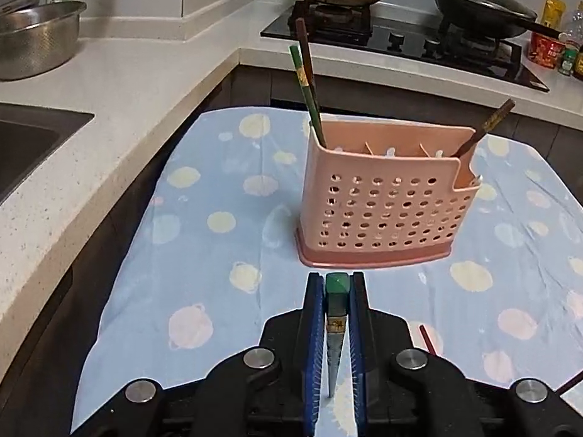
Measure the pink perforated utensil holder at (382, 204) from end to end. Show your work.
Actual size ≈ 16.0 cm
Edge pixels: (384, 266), (391, 122)
Apparent size = √((391 − 384)² + (266 − 122)²) = 144 px
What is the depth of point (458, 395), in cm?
6.2
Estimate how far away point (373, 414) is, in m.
0.06
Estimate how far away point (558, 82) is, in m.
1.03
